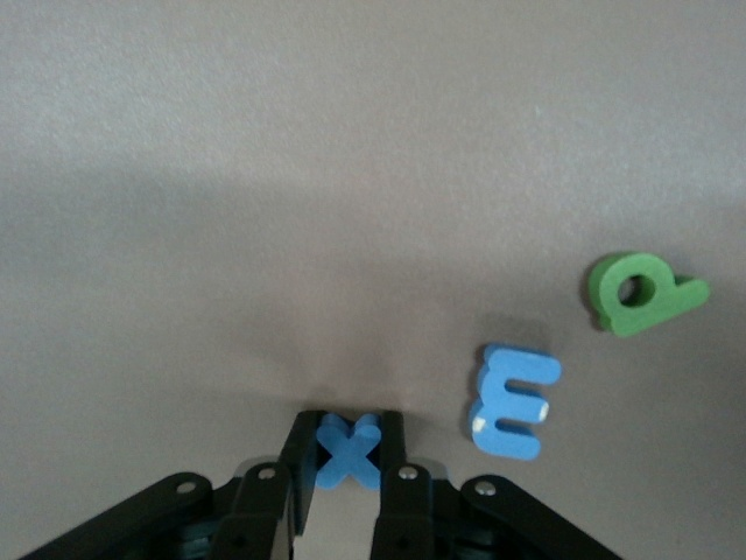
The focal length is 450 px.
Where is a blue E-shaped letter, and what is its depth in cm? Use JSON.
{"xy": [513, 400], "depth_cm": 14.6}
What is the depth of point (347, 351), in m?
0.15
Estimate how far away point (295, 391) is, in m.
0.15
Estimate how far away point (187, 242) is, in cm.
14.6
